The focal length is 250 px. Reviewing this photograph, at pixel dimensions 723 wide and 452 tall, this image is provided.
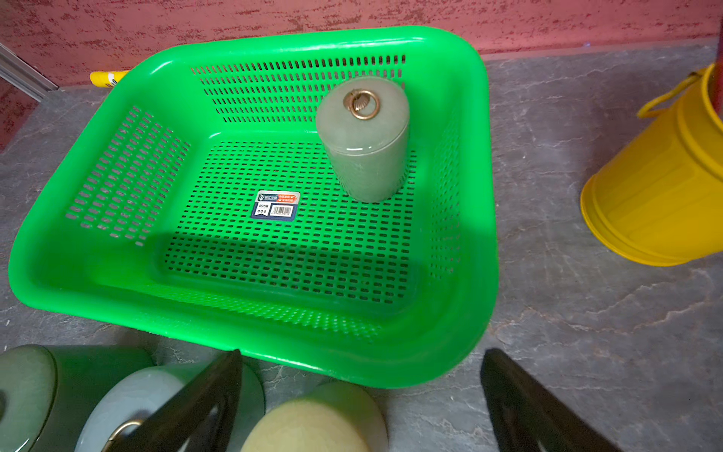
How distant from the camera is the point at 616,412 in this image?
0.597 ft

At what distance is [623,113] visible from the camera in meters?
0.269

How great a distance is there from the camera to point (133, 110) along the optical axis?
281 mm

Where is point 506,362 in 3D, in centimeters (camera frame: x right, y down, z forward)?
(4.9, 4.3, 8.3)

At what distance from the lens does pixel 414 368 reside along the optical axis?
5.14 inches

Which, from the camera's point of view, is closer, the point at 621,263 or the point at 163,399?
the point at 163,399

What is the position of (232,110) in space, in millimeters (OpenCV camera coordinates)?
(-158, -133, 325)

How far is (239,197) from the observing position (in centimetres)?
30.8

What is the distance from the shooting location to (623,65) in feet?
0.952

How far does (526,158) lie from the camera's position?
0.880ft

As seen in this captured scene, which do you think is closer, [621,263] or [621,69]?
[621,263]

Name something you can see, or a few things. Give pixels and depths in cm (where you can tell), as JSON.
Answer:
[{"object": "yellow-olive canister", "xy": [312, 422], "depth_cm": 13.4}, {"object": "grey-green tea canister", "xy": [363, 144], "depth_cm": 19.8}, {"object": "green basket", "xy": [118, 282]}]

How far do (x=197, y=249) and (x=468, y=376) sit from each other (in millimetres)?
298

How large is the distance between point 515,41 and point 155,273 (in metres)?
0.529

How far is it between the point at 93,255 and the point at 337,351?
0.878ft

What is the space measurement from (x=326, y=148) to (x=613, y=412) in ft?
0.926

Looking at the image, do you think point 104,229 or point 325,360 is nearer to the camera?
point 325,360

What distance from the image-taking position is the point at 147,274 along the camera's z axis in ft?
0.918
